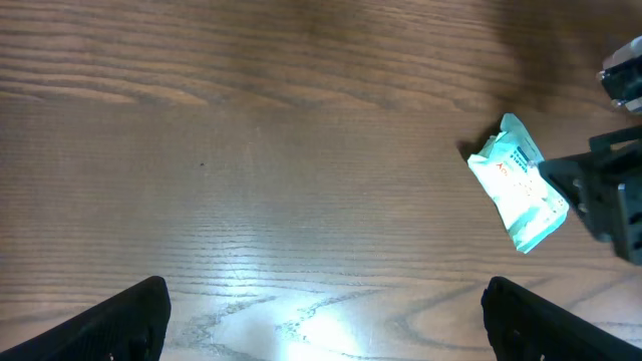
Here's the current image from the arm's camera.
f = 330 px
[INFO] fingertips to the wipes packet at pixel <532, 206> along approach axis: 22.1 cm
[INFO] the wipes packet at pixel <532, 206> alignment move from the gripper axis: right by 21.7 cm, then down by 9.9 cm
